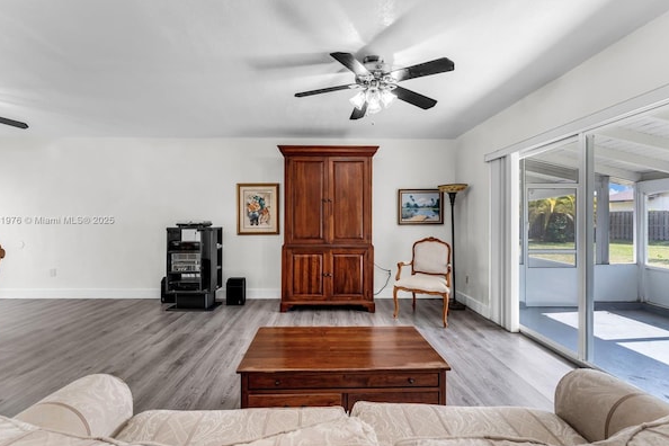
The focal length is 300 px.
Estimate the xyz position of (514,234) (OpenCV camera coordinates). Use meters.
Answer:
(2.08, 0.14, 3.52)

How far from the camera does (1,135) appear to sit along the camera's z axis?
15.4ft

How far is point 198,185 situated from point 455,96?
3.92m

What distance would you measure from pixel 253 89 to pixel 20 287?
201 inches

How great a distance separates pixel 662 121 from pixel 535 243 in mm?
1850

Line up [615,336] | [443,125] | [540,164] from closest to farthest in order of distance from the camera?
1. [615,336]
2. [540,164]
3. [443,125]

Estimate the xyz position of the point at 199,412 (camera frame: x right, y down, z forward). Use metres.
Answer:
(-0.50, 0.70, 1.11)

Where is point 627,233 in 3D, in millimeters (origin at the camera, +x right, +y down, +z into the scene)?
(2464, 90, 2574)

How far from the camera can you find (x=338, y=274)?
4.27 meters

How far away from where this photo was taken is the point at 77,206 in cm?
479

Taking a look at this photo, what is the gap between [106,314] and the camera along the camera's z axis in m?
3.98

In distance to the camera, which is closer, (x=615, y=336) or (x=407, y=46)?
(x=407, y=46)

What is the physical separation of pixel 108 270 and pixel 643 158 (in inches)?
261

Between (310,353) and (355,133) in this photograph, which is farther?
(355,133)

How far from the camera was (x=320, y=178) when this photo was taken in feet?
14.0

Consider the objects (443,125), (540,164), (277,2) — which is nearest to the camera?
(277,2)

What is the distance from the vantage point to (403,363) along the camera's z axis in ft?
5.66

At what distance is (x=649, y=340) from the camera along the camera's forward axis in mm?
2645

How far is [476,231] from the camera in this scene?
168 inches

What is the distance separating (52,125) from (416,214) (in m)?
5.50

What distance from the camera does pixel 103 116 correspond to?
383cm

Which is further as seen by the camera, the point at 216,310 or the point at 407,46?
the point at 216,310

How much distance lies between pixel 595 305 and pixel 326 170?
321 centimetres
